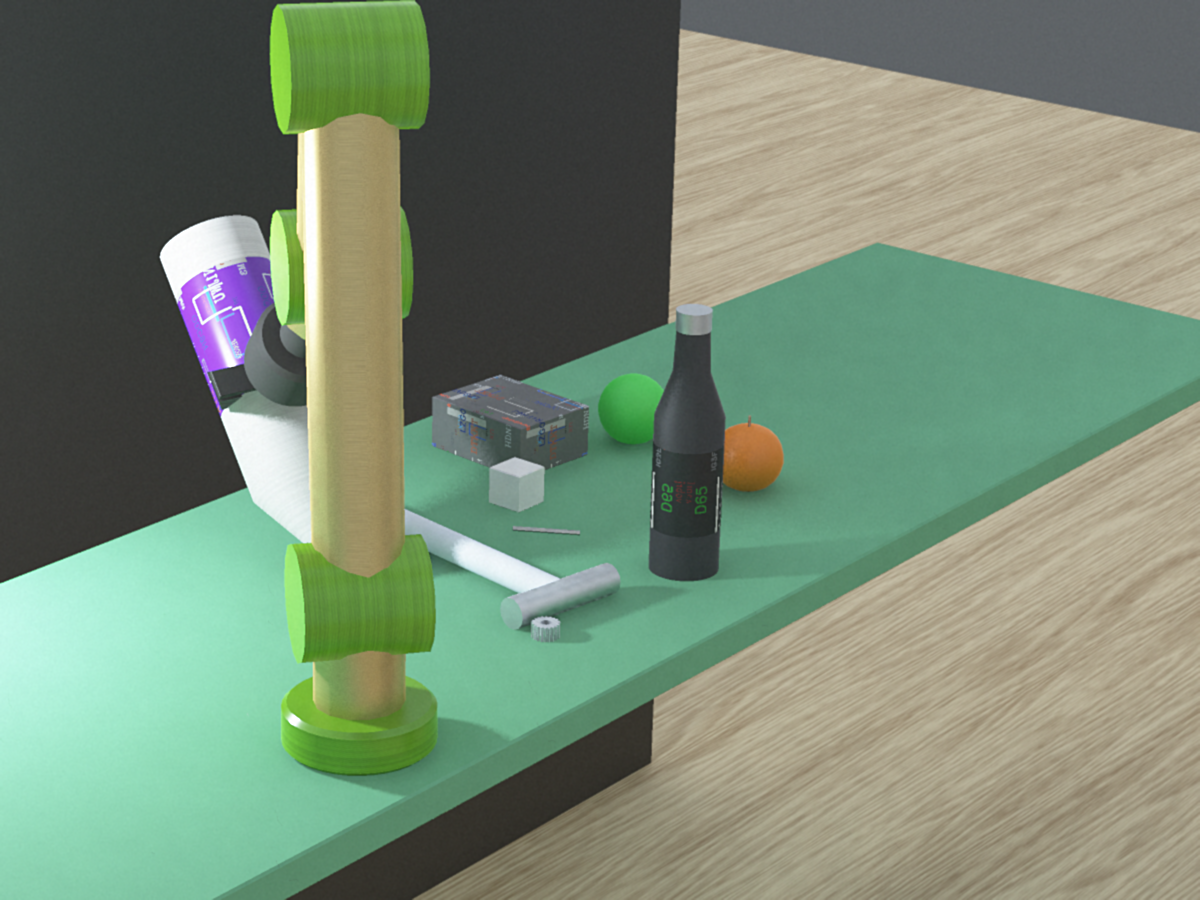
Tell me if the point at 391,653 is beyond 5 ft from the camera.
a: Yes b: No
a
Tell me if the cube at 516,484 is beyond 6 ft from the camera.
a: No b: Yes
b
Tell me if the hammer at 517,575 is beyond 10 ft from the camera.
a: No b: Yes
a
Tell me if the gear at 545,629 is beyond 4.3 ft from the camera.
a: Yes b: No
a
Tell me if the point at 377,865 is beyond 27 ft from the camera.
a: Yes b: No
b
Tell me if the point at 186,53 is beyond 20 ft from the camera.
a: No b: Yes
a
